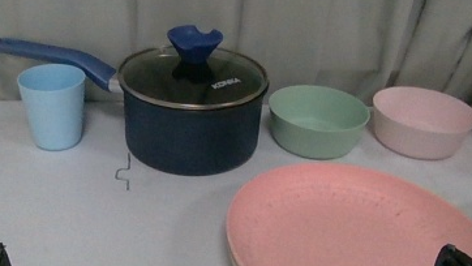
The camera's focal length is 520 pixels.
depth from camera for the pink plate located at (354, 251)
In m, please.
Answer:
0.462 m
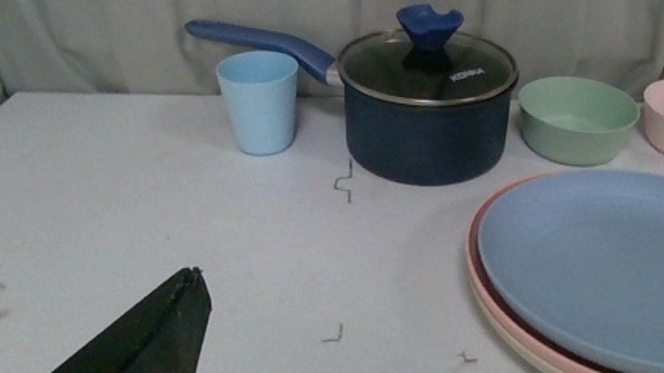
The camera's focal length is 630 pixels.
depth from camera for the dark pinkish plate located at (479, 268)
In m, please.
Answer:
0.438 m
